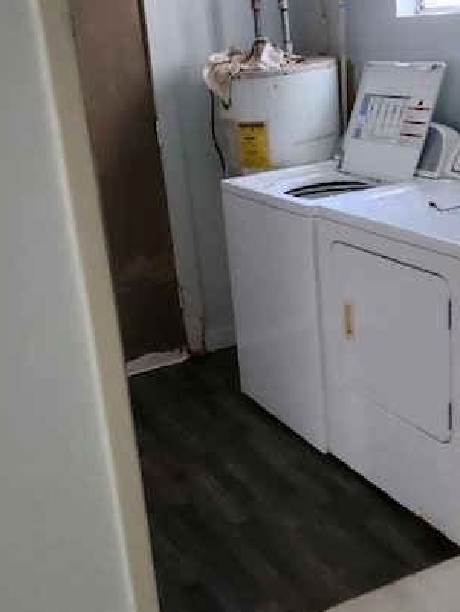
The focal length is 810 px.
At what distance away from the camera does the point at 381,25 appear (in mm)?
3027

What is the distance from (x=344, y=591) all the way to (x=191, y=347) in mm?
1764

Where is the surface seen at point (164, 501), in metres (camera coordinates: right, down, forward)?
(-0.20, 0.61, 2.52)

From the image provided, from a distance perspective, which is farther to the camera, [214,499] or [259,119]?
[259,119]

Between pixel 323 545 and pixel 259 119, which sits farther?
pixel 259 119

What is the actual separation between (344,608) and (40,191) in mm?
1260

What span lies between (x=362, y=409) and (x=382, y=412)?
0.10 meters

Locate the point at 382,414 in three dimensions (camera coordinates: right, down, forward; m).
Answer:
(0.44, 0.31, 2.31)

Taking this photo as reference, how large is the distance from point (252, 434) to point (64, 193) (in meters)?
1.73

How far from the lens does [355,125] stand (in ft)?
9.81

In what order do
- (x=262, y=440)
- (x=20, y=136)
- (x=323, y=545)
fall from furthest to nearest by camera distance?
(x=262, y=440)
(x=323, y=545)
(x=20, y=136)

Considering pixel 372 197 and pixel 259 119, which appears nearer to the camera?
pixel 372 197

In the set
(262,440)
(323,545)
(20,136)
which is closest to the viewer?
(20,136)

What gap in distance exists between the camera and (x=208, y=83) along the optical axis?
3116mm

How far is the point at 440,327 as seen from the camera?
6.57 ft

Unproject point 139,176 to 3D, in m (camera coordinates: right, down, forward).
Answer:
(-0.37, -0.54, 3.39)

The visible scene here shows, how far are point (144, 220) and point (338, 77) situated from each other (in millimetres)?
990

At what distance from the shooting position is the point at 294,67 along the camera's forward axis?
9.88 ft

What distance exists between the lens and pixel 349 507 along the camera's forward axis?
7.77ft

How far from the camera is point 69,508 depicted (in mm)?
1453

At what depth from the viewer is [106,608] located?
1530mm

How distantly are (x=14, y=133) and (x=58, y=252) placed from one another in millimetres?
199

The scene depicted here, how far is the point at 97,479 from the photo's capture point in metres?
1.46
